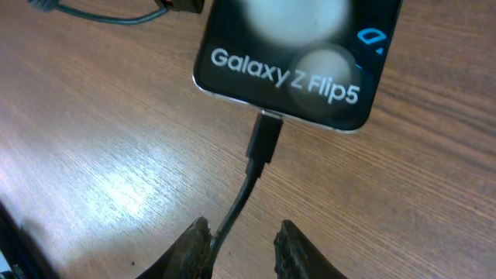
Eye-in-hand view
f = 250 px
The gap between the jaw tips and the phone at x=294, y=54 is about 70 mm.
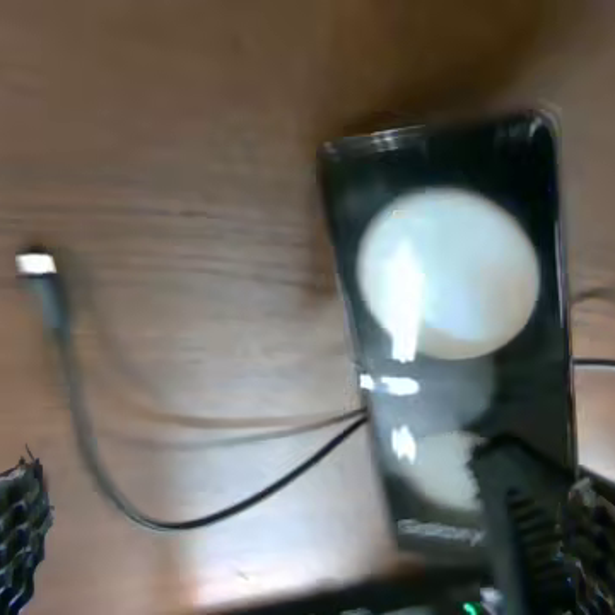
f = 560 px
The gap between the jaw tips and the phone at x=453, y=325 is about 96 mm.
